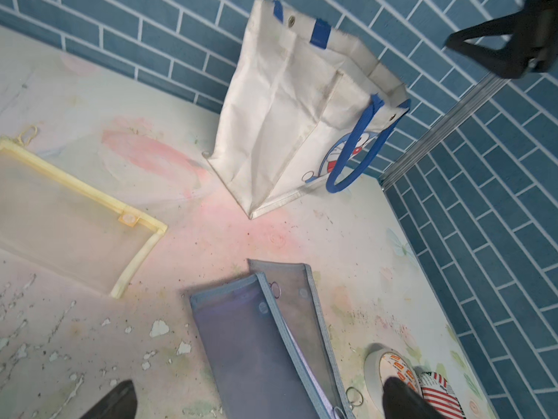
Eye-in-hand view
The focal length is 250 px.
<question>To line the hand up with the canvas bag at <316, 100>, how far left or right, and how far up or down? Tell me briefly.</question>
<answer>Shift 3 inches to the right and 4 inches up.</answer>
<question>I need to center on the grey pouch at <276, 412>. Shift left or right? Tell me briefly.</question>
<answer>I'm going with right.</answer>
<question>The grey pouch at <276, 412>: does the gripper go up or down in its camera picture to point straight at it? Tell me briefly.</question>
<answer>It's down.</answer>
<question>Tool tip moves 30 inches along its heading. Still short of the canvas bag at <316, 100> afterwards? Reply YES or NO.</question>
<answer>NO</answer>
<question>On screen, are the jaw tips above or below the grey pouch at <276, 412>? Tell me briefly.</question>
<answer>The jaw tips appear above the grey pouch at <276, 412> in the 2D image.</answer>
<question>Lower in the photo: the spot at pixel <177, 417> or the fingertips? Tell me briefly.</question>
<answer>In the photo, the spot at pixel <177, 417> appears lower than the fingertips.</answer>
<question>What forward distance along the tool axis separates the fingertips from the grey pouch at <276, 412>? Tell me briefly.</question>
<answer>Roughly 5 inches ahead of the tips.</answer>
